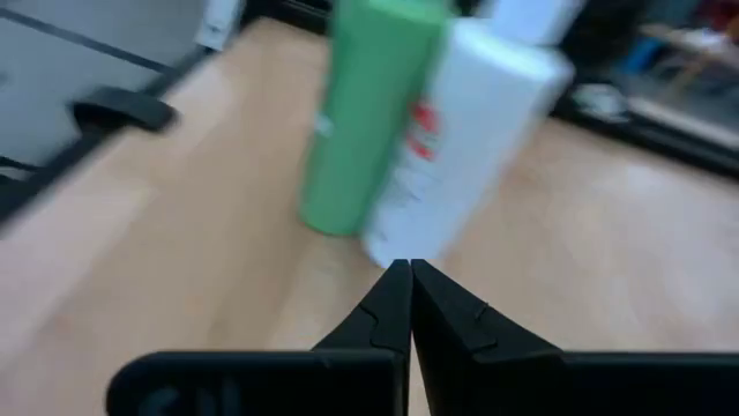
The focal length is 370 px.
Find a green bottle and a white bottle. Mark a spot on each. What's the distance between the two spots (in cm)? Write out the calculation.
Green bottle: at (388, 30), depth ≈ 14.3 cm
White bottle: at (501, 75), depth ≈ 12.9 cm
Offset in the image plane ≈ 4.5 cm
Depth offset = 14.3 - 12.9 = 1.4 cm
Total distance = √(offset in the image plane² + depth offset²) = √(4.5² + 1.4²) = 4.7 cm
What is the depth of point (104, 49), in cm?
165.6
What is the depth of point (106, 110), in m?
0.234
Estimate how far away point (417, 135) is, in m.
0.160
